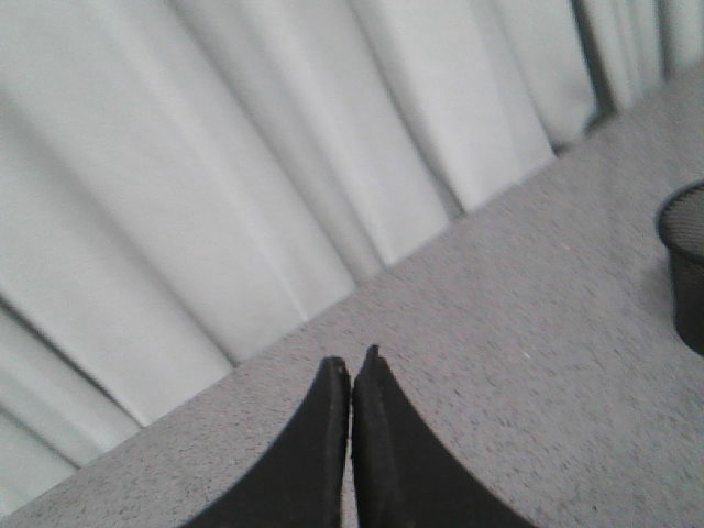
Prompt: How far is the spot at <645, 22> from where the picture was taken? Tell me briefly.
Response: Estimated at 62.6 centimeters.

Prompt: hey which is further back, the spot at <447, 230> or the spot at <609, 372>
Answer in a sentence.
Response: That would be the spot at <447, 230>.

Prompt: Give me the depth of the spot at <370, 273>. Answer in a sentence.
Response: The camera is 60.4 centimeters from the spot at <370, 273>.

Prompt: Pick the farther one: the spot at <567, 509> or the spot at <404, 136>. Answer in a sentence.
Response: The spot at <404, 136> is further.

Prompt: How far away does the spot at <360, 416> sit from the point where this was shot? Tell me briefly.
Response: 9.4 centimeters or so.

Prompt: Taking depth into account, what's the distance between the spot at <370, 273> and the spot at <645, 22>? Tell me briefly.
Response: Looks like 42.6 centimeters.

